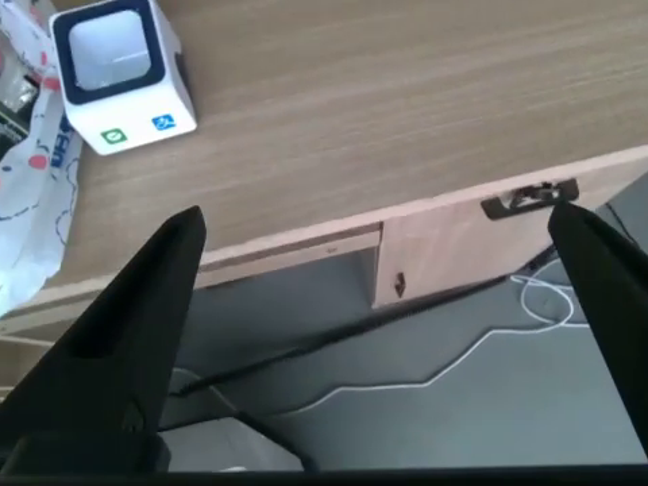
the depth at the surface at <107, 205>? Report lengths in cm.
40.5cm
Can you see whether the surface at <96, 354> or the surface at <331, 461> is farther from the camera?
the surface at <331, 461>
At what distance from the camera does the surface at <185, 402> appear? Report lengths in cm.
104.1cm
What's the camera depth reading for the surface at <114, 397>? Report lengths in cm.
7.2cm
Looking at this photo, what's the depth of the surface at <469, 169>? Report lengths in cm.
39.2cm
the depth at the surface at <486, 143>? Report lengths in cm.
39.8cm
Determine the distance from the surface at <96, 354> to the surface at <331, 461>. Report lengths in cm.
105.0cm
